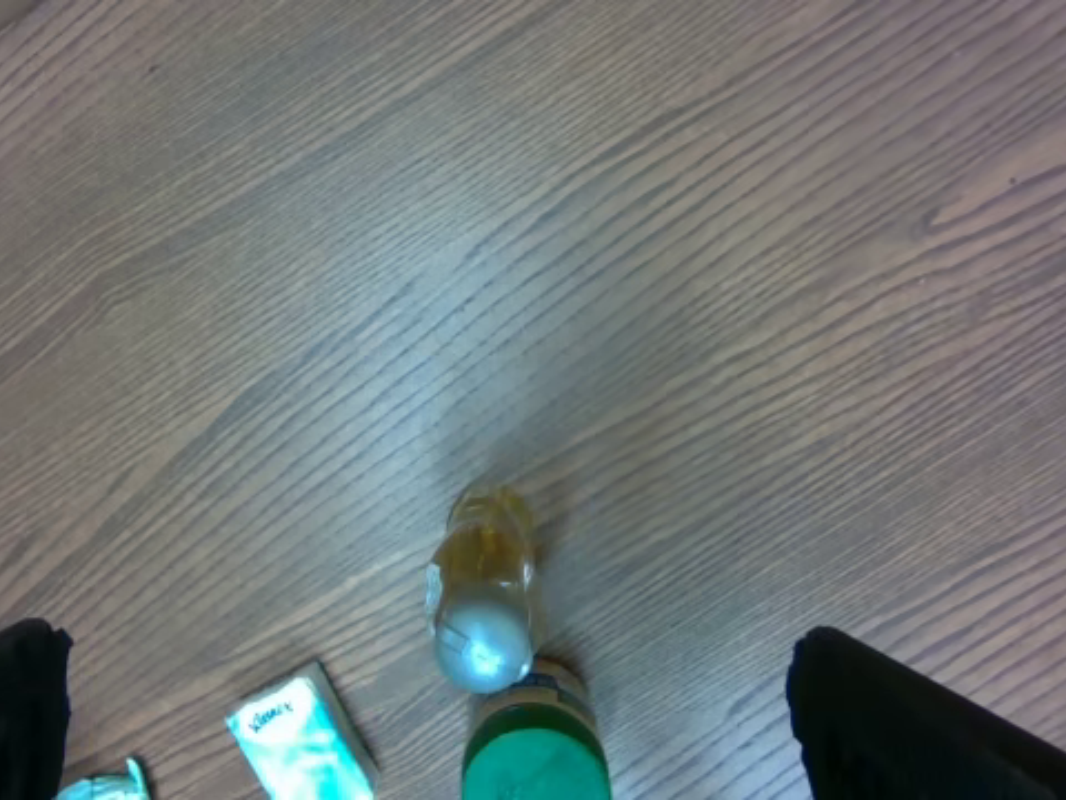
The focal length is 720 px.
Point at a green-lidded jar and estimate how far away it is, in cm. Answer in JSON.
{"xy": [534, 758], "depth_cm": 30.8}
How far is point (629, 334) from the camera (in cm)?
38.4
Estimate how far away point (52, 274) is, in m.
0.409
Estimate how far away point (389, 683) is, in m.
0.398
